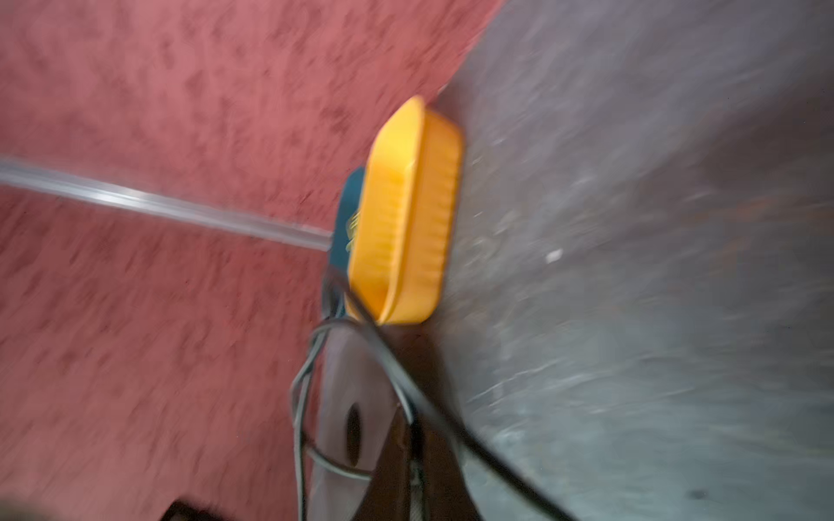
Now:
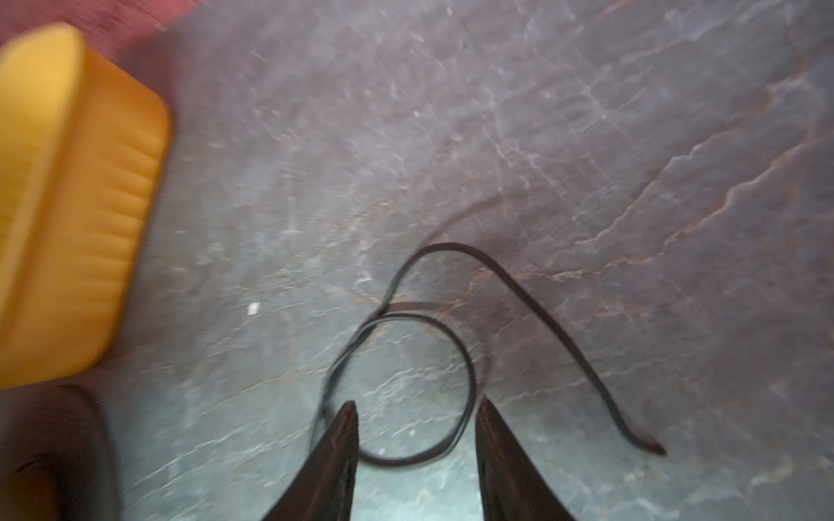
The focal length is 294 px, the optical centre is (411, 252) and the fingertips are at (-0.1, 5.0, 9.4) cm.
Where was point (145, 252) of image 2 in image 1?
[455, 234]
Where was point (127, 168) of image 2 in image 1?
[444, 177]
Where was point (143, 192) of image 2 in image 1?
[451, 191]
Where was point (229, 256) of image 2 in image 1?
[524, 219]
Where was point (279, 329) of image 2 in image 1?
[585, 268]
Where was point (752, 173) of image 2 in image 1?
out of view
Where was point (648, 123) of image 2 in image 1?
out of view
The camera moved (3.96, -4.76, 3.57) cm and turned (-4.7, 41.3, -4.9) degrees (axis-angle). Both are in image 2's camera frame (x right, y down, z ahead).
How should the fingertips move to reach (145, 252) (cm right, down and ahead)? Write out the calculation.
Match in image 1: (455, 234)
Lens distortion: small
Without the rotation = (455, 234) rotated by (4.7, -41.3, 4.9) degrees = (224, 197)
Disparity in x = 224 - 145 = 79 px
Pixels from centre = 224 - 411 = -187 px
Depth = (focal length · move right - pixels from centre · move ahead) / disparity = (294 · 3.96 - (-187) · 3.57) / 79 = (1164.24 - (-667.59)) / 79 = 1831.83 / 79 = 23.2 cm
Right of the camera = (x - centre x) · depth / focal length = (145 - 411) · 23.2 / 294 = -21.0 cm
Down from the camera = (y - centre y) · depth / focal length = (252 - 252) · 23.2 / 294 = 0.0 cm
Offset = (right, down, depth) - fingertips = (-21.0, 0.0, 23.2) - (-0.1, 5.0, 9.4) = (-20.9, -5.0, 13.8) cm
Is that point where the fingertips would close? no
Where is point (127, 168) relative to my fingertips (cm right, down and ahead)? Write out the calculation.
Match in image 1: (444, 177)
Lens distortion: small
Without the rotation = (444, 177) rotated by (4.7, -41.3, 4.9) degrees = (214, 124)
Disparity in x = 214 - 127 = 87 px
Pixels from centre = 214 - 411 = -197 px
Depth = (focal length · move right - pixels from centre · move ahead) / disparity = (294 · 3.96 - (-197) · 3.57) / 87 = (1164.24 - (-703.29)) / 87 = 1867.53 / 87 = 21.5 cm
Right of the camera ≈ -20.9 cm
Down from the camera ≈ -5.8 cm
Offset = (right, down, depth) - fingertips = (-20.9, -5.8, 21.5) - (-0.1, 5.0, 9.4) = (-20.8, -10.8, 12.1) cm
Is that point where the fingertips would close? no
